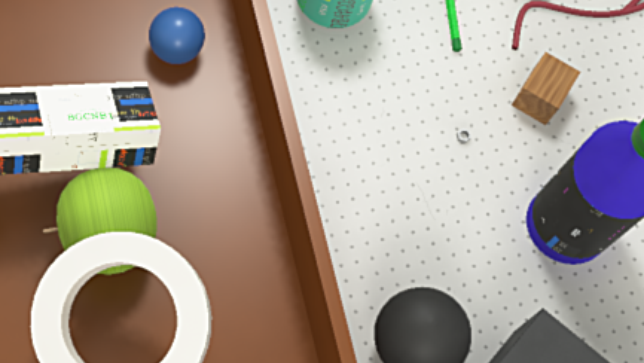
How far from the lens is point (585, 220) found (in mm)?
830

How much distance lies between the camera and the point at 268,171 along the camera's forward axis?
2.919 ft

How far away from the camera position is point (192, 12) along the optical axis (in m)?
0.89

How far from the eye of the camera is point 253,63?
0.89 m

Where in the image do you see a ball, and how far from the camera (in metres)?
(176, 34), 0.875 metres

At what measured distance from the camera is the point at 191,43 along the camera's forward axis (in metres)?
0.88

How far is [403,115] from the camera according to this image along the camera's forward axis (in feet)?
3.04
